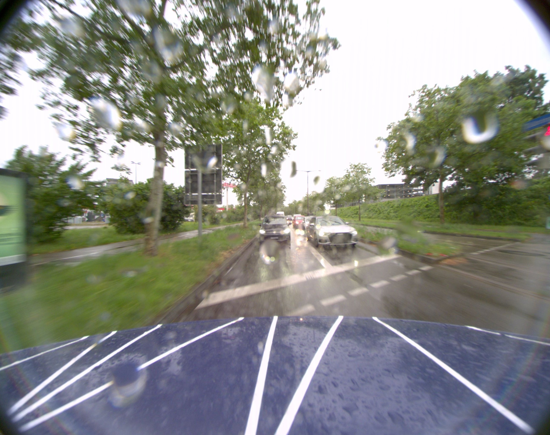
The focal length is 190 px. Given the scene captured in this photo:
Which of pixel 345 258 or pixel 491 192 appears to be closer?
pixel 345 258

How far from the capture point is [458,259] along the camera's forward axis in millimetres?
6332

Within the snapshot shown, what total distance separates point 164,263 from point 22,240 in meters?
2.65

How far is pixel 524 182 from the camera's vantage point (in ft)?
71.5

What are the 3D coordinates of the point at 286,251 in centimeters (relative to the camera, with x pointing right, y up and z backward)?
(49, -150, -906)

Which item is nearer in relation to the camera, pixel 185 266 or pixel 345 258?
pixel 185 266

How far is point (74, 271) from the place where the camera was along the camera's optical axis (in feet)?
17.7

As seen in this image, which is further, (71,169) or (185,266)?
(71,169)

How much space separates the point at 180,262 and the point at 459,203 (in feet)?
104

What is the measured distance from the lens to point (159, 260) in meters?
5.44

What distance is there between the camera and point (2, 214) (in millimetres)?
3688

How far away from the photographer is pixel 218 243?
10144mm

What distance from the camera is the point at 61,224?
32.5ft

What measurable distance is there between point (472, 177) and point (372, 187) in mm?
18467

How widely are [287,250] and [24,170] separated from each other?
11881 mm

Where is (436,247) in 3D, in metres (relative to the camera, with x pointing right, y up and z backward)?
(6.31, -1.08, -7.59)

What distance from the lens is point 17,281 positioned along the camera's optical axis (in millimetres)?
3895

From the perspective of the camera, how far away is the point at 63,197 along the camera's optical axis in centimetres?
921

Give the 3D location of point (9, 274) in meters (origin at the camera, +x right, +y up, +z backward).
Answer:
(-5.21, -1.08, -3.78)

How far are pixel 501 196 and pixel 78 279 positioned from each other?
35.3 meters

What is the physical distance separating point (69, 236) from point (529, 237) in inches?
1162

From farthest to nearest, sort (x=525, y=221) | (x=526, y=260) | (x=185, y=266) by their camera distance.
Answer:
(x=525, y=221) > (x=526, y=260) > (x=185, y=266)

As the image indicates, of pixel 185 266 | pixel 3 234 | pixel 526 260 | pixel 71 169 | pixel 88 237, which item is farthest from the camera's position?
pixel 88 237
